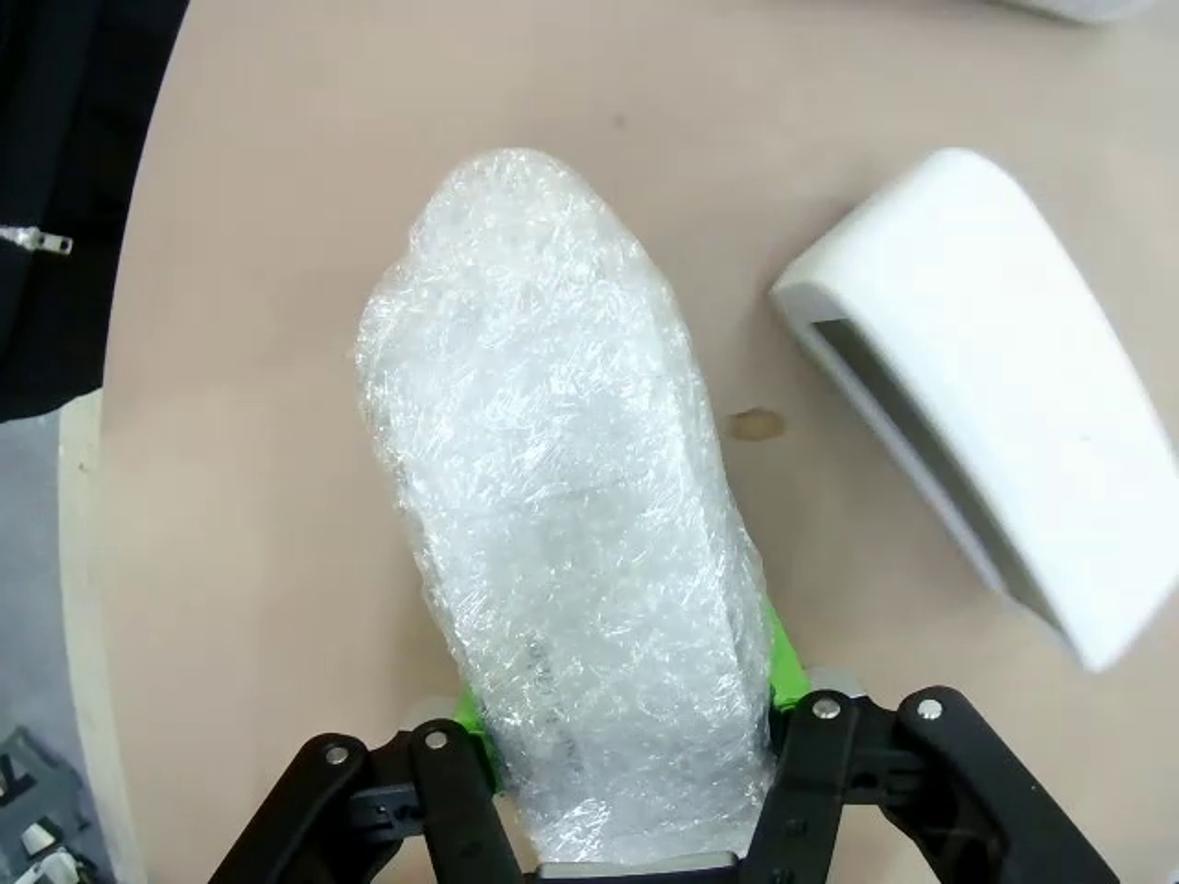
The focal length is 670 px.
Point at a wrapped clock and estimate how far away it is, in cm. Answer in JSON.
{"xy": [564, 481], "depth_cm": 9.8}
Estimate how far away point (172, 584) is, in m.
0.233
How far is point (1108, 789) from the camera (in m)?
0.208
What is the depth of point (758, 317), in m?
0.189
